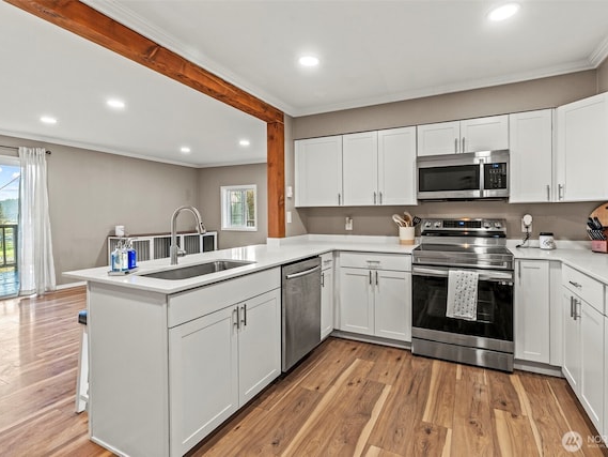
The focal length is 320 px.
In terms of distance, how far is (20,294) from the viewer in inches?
202

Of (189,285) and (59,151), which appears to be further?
(59,151)

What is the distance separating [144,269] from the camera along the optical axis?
197 cm

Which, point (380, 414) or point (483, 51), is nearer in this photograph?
point (380, 414)

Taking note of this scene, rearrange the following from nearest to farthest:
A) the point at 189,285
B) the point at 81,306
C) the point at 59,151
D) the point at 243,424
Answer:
the point at 189,285 < the point at 243,424 < the point at 81,306 < the point at 59,151

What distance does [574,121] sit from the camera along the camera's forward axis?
8.07ft

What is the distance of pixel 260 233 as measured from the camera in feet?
24.8

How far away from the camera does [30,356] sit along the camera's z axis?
2.98 m

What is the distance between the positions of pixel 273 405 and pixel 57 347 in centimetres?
237

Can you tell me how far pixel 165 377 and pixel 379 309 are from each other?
6.51 ft

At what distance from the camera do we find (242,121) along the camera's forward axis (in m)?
4.41

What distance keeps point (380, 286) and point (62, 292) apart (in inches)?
206

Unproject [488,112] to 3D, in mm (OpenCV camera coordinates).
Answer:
(1723, -1073, 2941)

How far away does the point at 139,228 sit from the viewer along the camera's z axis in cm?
689

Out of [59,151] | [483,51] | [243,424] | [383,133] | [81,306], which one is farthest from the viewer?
[59,151]

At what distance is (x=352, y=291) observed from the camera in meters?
3.12

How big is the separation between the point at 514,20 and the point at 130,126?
15.3ft

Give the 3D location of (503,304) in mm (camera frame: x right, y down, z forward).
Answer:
(1550, 587, 2443)

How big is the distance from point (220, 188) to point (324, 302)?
5594 millimetres

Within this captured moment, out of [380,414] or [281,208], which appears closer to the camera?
[380,414]

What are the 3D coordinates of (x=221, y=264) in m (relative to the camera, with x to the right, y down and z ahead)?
(-0.61, 0.27, 2.44)

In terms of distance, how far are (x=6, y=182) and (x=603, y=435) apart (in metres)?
7.12

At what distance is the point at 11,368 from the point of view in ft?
9.06
